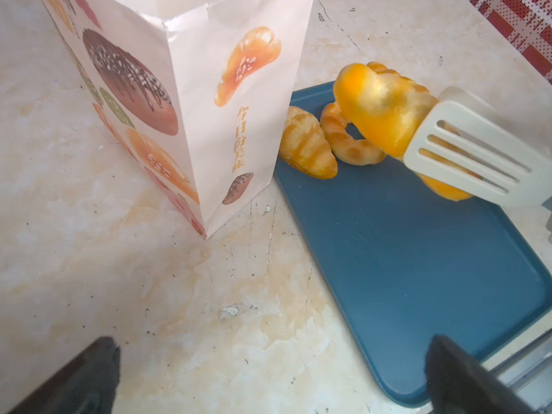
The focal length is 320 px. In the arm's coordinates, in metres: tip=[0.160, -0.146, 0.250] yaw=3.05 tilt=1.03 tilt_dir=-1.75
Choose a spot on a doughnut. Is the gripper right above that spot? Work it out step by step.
Doughnut: at (131, 82)
Where the gripper would land: (233, 378)
Offset right in the picture ≈ -0.073 m
Offset up in the picture ≈ 0.133 m
Picture right, in the arm's axes = (cos(yaw), sin(yaw)) = (cos(3.05), sin(3.05)) = (-0.996, 0.091)
Picture up, in the arm's axes = (-sin(yaw), cos(yaw)) = (-0.091, -0.996)
Move = offset right · picture right + offset up · picture up = -0.073 · (-0.996, 0.091) + 0.133 · (-0.091, -0.996) = (0.061, -0.139) m
Goal = tip + move = (0.160, -0.146) + (0.061, -0.139) = (0.221, -0.285) m
Distance to move = √(0.061² + (-0.139)²) = 0.152 m
Lined up (within 0.02 m)? 0.152 ≥ 0.02, so no
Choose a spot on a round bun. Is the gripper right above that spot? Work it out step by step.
Round bun: at (238, 188)
Where the gripper would land: (233, 378)
Offset right in the picture ≈ -0.005 m
Offset up in the picture ≈ 0.161 m
Picture right, in the arm's axes = (cos(yaw), sin(yaw)) = (cos(3.05), sin(3.05)) = (-0.996, 0.091)
Picture up, in the arm's axes = (-sin(yaw), cos(yaw)) = (-0.091, -0.996)
Move = offset right · picture right + offset up · picture up = -0.005 · (-0.996, 0.091) + 0.161 · (-0.091, -0.996) = (-0.010, -0.161) m
Goal = tip + move = (0.160, -0.146) + (-0.010, -0.161) = (0.150, -0.307) m
Distance to move = √((-0.010)² + (-0.161)²) = 0.161 m
Lined up (within 0.02 m)? 0.161 ≥ 0.02, so no
